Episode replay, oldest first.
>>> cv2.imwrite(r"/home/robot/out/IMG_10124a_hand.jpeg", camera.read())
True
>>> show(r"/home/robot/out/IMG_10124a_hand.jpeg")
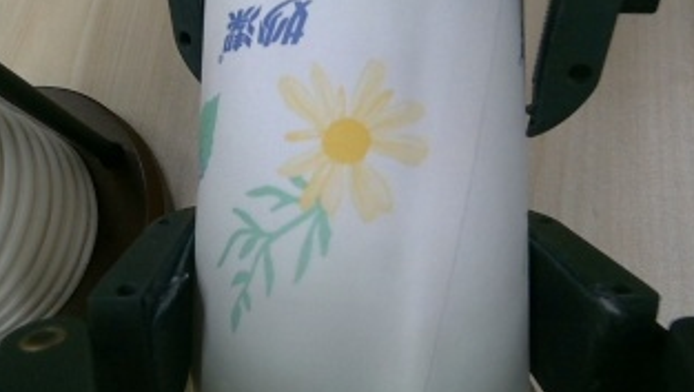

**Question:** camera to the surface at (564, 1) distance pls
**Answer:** 6.9 cm.

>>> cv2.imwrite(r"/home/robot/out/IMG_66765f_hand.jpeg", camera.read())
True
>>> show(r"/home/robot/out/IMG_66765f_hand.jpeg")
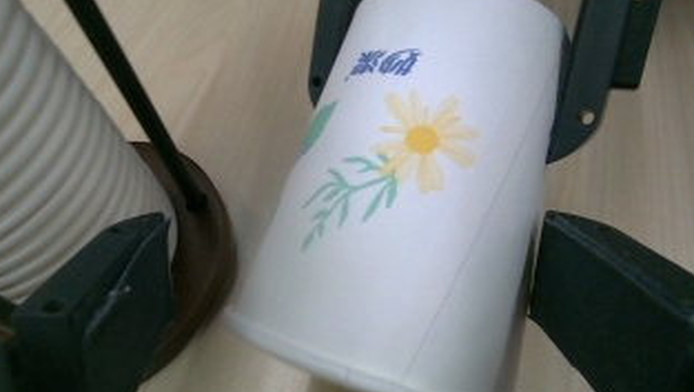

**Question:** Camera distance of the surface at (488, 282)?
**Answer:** 8.6 cm.

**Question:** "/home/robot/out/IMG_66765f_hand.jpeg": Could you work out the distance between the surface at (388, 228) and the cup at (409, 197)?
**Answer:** 0.7 cm.

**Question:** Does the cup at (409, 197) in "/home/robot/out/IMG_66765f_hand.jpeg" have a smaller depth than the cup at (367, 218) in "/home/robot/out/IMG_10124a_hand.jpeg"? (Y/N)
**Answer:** N.

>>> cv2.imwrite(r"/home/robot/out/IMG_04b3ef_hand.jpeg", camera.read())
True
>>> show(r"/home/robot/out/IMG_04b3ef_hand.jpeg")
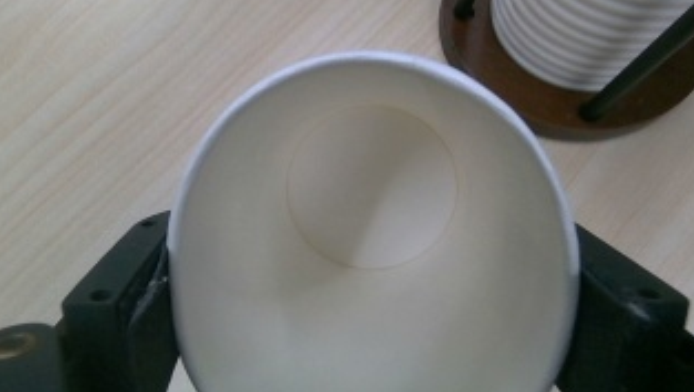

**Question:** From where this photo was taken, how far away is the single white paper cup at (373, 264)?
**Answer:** 12.3 cm.

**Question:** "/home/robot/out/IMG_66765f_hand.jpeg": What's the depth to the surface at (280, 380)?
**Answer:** 15.2 cm.

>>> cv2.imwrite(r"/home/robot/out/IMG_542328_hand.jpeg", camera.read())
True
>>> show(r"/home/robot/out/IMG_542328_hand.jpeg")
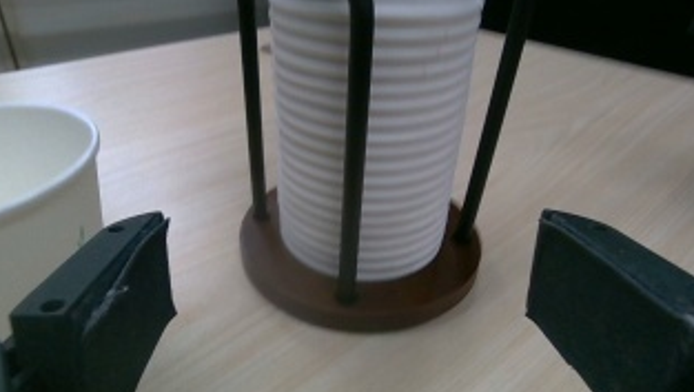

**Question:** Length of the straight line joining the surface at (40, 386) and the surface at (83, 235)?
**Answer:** 6.7 cm.

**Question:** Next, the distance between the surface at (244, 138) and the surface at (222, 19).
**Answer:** 159.0 cm.

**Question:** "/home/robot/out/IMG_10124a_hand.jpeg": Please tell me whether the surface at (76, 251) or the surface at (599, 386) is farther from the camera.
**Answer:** The surface at (76, 251).

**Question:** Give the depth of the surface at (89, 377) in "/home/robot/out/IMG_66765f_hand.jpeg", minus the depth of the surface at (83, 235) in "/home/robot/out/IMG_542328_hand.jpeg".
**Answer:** -5.7 cm.

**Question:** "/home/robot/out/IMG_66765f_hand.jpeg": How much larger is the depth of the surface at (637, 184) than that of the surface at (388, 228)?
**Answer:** 10.0 cm.

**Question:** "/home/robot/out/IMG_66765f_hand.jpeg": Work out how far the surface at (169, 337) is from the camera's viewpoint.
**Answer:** 15.0 cm.

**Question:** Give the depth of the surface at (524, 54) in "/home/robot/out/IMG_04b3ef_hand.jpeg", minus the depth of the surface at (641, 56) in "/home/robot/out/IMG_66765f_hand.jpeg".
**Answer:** 9.1 cm.

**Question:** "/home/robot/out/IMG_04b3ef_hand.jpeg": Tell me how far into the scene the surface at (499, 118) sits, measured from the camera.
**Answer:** 7.7 cm.

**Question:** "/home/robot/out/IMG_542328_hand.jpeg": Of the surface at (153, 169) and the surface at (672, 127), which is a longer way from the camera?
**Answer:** The surface at (672, 127).

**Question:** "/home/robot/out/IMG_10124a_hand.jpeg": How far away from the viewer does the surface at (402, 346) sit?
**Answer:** 5.6 cm.

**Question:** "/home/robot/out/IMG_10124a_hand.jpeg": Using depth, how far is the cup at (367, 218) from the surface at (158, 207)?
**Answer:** 11.0 cm.

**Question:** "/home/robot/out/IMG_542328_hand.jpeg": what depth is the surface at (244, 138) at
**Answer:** 31.6 cm.

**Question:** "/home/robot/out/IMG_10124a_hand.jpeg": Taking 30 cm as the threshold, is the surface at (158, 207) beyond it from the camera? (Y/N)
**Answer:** N.

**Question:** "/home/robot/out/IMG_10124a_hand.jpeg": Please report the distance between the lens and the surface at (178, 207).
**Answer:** 15.4 cm.

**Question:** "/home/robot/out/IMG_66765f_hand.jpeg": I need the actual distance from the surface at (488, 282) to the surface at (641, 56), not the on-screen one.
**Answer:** 5.8 cm.

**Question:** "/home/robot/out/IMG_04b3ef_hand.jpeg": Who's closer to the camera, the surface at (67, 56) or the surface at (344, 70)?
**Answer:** The surface at (344, 70).

